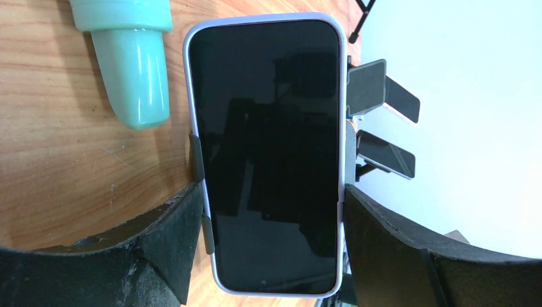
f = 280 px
Distance of the point at 128,100 relative to the point at 205,169? Use a full sentence. A string stretched from the point at 205,169 to the point at 128,100 would measure 5.2 cm.
Distance of the point at 323,295 relative to the point at 107,200? Use a full sentence. A string stretched from the point at 107,200 to the point at 323,295 would measure 12.2 cm.
Distance of the point at 10,125 relative to the point at 142,66? Use a full sentence. A string stretched from the point at 142,66 to the point at 10,125 would measure 4.3 cm.
What's the camera's distance to the point at 205,169? Use a full sentence. In camera coordinates, the point at 205,169 has a depth of 14.2 cm.
Along the viewing direction, how far away is the point at 10,125? Use a full sentence. The camera is separated from the point at 10,125 by 8.5 cm.
I'd like the distance from the camera to the point at 107,200. Use a full sentence. Along the camera's viewing axis, the point at 107,200 is 11.6 cm out.
